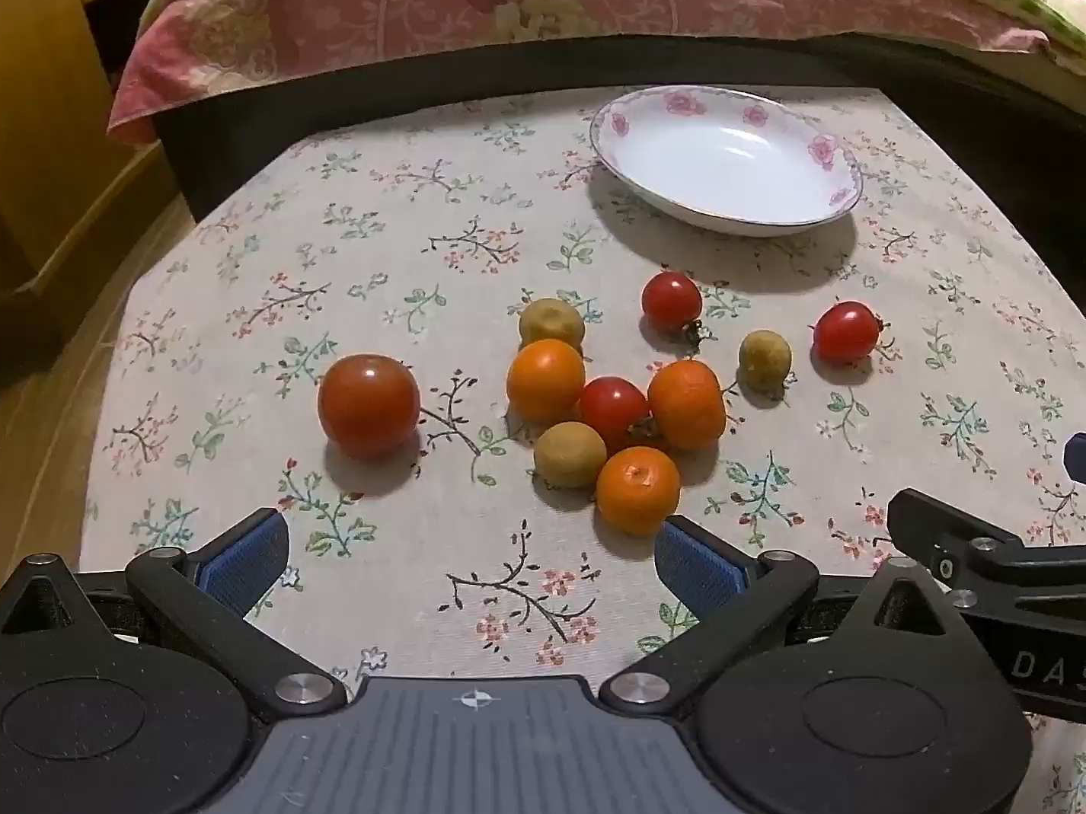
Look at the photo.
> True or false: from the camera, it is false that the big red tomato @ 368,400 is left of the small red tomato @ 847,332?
False
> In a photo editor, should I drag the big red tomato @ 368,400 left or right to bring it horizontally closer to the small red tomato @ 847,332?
Right
